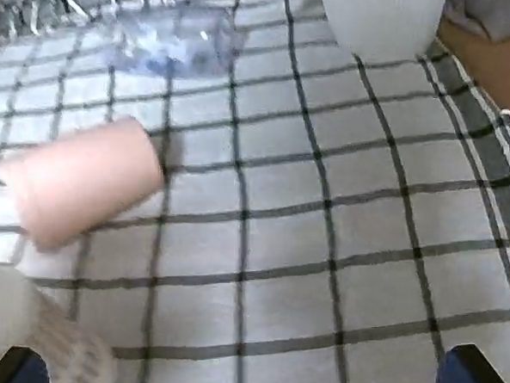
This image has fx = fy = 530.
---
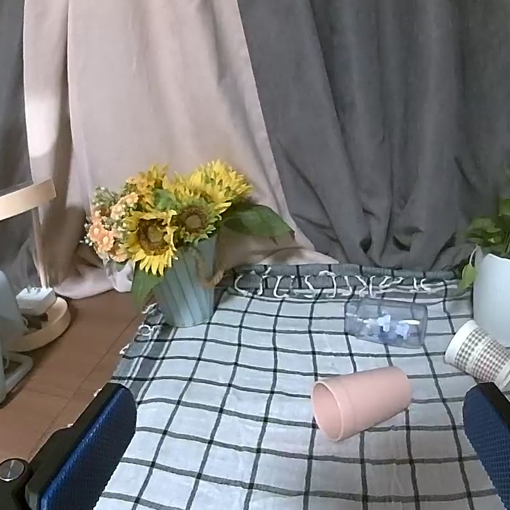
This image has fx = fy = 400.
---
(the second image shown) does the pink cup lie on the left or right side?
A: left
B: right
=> B
